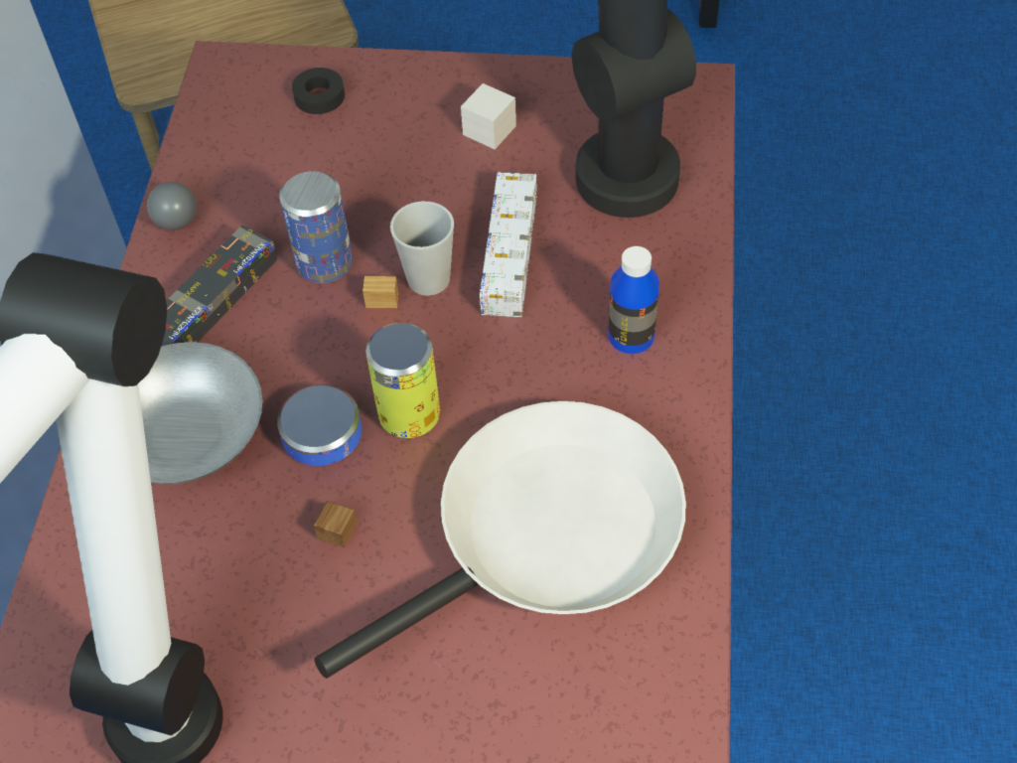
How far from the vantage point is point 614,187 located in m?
1.62

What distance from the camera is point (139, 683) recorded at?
3.832ft

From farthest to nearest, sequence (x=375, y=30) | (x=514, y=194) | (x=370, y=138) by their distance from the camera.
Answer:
(x=375, y=30)
(x=370, y=138)
(x=514, y=194)

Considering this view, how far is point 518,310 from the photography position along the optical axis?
155.0cm

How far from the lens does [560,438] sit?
4.770 ft

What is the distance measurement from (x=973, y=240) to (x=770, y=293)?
43.5 cm

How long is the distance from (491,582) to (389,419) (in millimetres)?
211

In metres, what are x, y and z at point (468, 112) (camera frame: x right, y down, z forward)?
(-0.049, -0.325, 1.688)

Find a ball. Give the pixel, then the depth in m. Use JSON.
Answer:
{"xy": [172, 206], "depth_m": 1.608}

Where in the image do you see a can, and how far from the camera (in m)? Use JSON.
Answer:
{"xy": [403, 380], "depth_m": 1.381}

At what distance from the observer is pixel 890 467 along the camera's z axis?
8.153 ft

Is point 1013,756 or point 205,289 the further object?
point 1013,756

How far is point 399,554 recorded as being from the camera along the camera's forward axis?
1.39 m

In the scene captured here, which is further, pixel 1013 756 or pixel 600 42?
pixel 1013 756

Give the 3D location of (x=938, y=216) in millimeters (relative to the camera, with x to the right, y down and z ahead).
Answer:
(868, -334, 2819)

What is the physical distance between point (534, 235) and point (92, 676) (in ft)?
2.38

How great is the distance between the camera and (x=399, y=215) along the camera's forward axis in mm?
1534

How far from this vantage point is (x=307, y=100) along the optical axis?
1743 mm

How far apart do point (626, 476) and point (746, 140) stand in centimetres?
168.5
